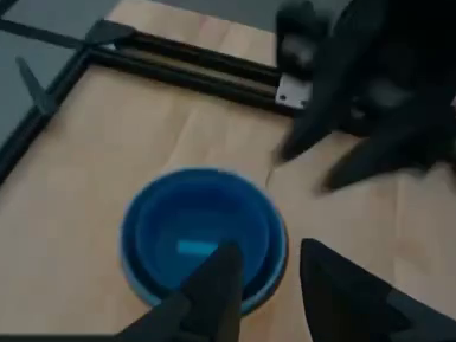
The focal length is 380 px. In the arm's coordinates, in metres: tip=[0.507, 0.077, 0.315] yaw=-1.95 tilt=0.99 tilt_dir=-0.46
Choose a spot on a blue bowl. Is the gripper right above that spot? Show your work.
Blue bowl: pixel (201, 236)
Where the gripper would land: below the image
Offset right in the image ≈ -0.020 m
Offset up in the image ≈ 0.151 m
Image right, in the arm's axes = (cos(yaw), sin(yaw)) = (cos(-1.95), sin(-1.95)) = (-0.370, -0.929)
Image up, in the arm's axes = (-sin(yaw), cos(yaw)) = (0.929, -0.370)
Move = offset right · image right + offset up · image up = -0.020 · (-0.370, -0.929) + 0.151 · (0.929, -0.370) = (0.148, -0.037) m
Target = tip + move = (0.507, 0.077) + (0.148, -0.037) = (0.655, 0.040) m
Length of the move = √(0.148² + (-0.037)²) = 0.153 m
Lined up (within 0.02 m)? 0.153 ≥ 0.02, so no
